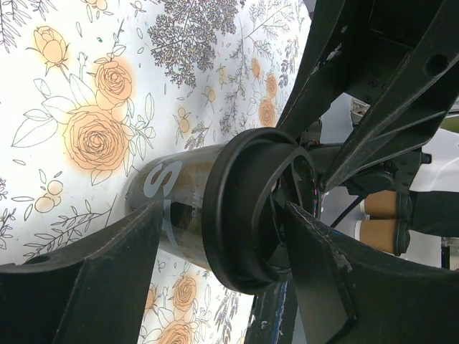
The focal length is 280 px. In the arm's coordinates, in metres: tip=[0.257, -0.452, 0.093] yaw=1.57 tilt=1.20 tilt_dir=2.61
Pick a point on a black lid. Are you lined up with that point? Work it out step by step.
Black lid: at (246, 193)
Where the gripper would land if it went straight down: (135, 203)
Offset right in the picture ~ -0.015 m, after correcting for the viewing angle (in raw pixels, the point is right of the landing spot)
Offset up in the picture ~ 0.008 m
Picture right, in the arm's axes = (cos(yaw), sin(yaw)) = (cos(1.57), sin(1.57)) = (0.001, 1.000)
Picture up, in the arm's axes = (-sin(yaw), cos(yaw)) = (-1.000, 0.001)
Move = offset right * picture right + offset up * picture up = -0.015 * (0.001, 1.000) + 0.008 * (-1.000, 0.001) = (-0.008, -0.015) m
Goal = tip + move = (0.257, -0.452) + (-0.008, -0.015) = (0.249, -0.467) m
Distance to move = sqrt((-0.008)**2 + (-0.015)**2) = 0.017 m
Lined up (within 0.02 m)? 0.017 < 0.02, so yes
